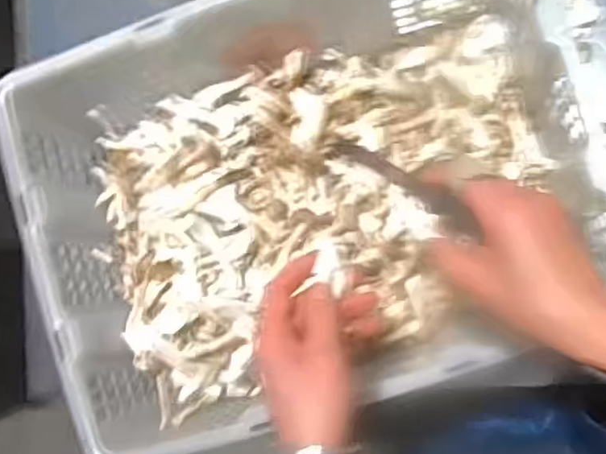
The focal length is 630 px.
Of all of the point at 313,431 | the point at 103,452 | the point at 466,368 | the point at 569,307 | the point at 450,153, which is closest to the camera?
the point at 569,307

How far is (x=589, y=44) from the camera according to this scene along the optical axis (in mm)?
616

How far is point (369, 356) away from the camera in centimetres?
60.1

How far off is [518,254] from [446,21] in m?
0.386

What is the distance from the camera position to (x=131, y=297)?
2.062 ft

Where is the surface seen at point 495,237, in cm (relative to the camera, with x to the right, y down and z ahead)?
(10.7, 0.5, 33.9)

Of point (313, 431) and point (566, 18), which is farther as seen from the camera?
point (566, 18)

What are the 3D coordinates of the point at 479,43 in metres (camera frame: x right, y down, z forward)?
(0.181, -0.188, 0.638)

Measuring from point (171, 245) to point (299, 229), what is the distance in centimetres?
12.3

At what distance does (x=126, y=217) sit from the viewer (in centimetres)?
65.6

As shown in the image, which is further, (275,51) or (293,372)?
(275,51)

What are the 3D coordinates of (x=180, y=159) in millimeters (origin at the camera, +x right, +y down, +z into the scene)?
(-114, -63, 637)

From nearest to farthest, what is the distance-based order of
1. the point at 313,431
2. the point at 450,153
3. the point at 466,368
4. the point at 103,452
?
1. the point at 313,431
2. the point at 466,368
3. the point at 103,452
4. the point at 450,153

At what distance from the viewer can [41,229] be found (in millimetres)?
593

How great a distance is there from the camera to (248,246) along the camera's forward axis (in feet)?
2.038

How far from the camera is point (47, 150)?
0.640m

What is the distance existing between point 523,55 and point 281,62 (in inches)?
9.55

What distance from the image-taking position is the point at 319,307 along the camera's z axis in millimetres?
412

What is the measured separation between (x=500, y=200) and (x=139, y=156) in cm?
44.8

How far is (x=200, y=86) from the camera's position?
661mm

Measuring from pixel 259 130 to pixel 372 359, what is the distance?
25.0cm

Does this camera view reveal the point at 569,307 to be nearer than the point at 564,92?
Yes

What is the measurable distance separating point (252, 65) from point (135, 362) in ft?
1.010
